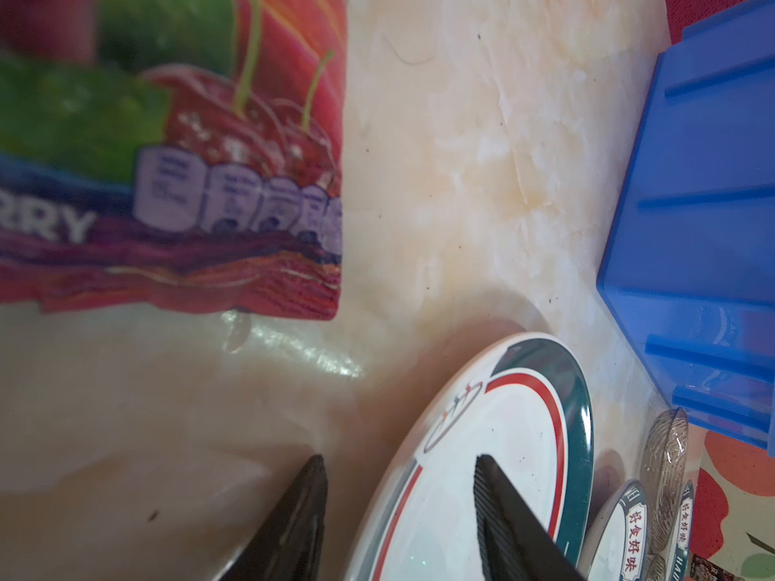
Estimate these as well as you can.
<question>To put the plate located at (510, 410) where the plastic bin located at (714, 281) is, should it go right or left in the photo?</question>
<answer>right</answer>
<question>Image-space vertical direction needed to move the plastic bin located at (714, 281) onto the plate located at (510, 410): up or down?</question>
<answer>down</answer>
